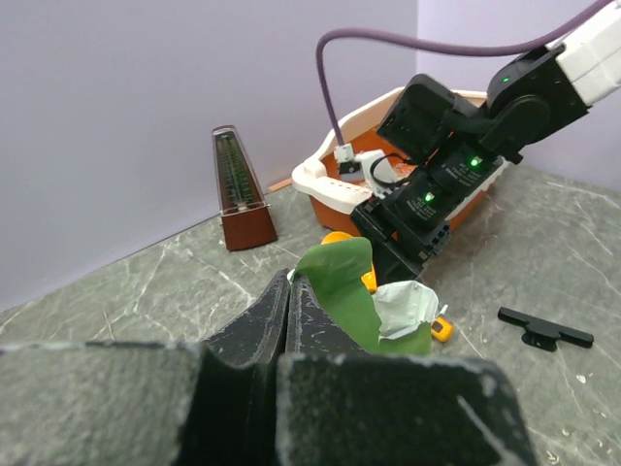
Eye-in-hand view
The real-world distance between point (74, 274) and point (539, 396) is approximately 734 mm.
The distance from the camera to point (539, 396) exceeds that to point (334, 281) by 218 mm.
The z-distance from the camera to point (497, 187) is 737 mm.
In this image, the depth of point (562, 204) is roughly 663 mm.
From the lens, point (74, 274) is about 683 mm away.
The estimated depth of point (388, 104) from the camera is 781 mm.
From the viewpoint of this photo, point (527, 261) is 558 mm away.
